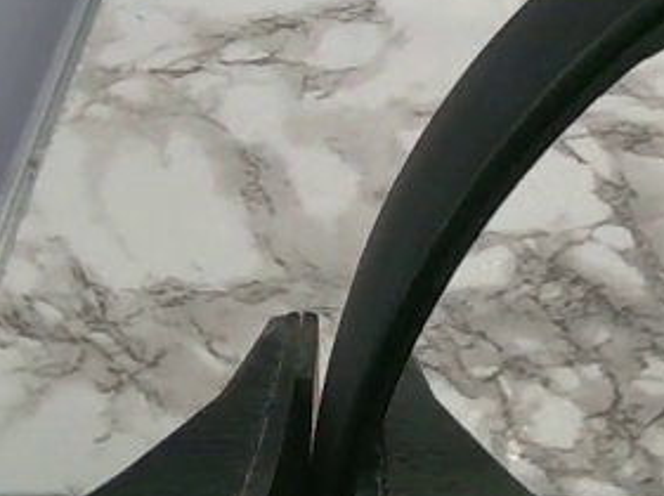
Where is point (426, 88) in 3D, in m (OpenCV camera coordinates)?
(0.045, -0.076, 0.437)

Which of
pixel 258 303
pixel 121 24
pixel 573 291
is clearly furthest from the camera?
pixel 121 24

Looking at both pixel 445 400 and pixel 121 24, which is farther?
pixel 121 24

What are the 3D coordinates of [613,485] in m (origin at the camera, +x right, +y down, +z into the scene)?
(0.110, 0.093, 0.358)

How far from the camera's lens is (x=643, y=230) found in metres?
0.38

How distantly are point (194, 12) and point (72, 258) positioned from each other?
5.72 inches

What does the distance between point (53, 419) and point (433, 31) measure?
262 mm

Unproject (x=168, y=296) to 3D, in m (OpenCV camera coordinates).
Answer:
(-0.078, 0.023, 0.452)

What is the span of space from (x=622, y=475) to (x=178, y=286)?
22.1 cm

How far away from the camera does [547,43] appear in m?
0.08

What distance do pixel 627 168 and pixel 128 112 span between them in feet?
0.85

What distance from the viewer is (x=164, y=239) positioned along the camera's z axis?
0.46 meters

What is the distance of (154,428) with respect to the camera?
434 mm

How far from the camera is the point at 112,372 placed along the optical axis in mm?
450

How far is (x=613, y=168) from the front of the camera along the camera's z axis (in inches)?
15.54

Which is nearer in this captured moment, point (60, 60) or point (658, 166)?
point (658, 166)

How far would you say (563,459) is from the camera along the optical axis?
36.7cm

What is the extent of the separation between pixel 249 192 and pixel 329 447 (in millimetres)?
367

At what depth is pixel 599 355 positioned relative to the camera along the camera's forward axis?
0.37 metres

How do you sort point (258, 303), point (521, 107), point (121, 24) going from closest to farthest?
point (521, 107), point (258, 303), point (121, 24)

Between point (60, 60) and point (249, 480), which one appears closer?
point (249, 480)

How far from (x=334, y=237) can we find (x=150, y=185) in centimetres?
10.7

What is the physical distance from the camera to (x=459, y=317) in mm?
399
